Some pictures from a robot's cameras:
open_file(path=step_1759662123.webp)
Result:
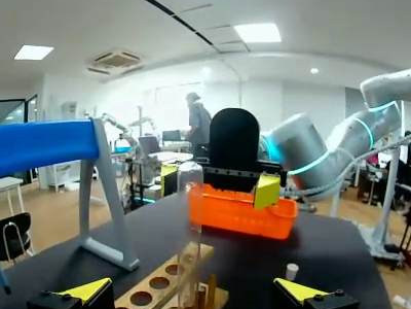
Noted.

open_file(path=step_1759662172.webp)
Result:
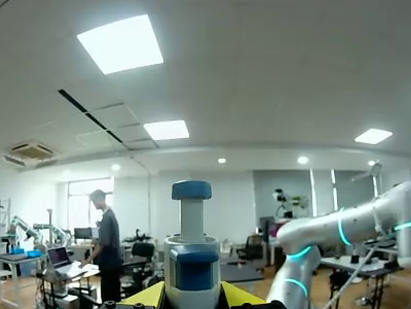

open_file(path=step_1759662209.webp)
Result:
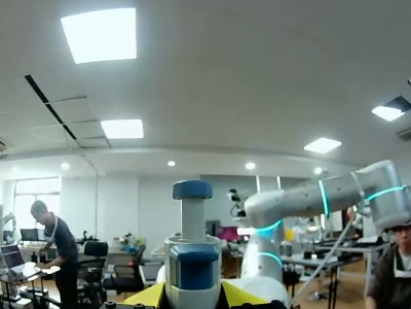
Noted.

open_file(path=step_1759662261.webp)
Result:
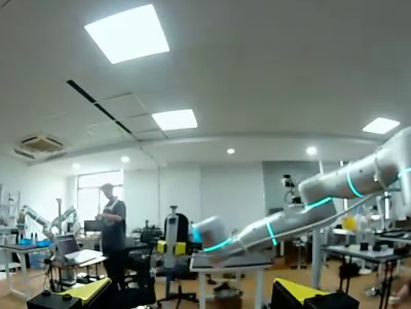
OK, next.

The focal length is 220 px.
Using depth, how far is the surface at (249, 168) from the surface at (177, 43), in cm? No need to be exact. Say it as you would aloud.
four hundred seven centimetres
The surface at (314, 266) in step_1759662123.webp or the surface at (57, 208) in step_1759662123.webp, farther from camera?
the surface at (57, 208) in step_1759662123.webp
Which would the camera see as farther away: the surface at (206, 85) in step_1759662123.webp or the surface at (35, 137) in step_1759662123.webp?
the surface at (206, 85) in step_1759662123.webp
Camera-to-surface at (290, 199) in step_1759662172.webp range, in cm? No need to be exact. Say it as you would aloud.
two hundred twenty-six centimetres
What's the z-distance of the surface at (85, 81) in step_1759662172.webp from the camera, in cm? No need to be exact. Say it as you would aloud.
one hundred ninety-four centimetres
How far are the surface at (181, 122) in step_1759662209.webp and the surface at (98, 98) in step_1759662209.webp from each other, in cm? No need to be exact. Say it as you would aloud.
one hundred twenty-eight centimetres
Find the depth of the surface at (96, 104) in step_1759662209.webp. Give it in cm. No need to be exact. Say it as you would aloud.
two hundred forty-three centimetres
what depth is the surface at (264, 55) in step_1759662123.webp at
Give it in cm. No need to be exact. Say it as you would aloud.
three hundred sixty-one centimetres
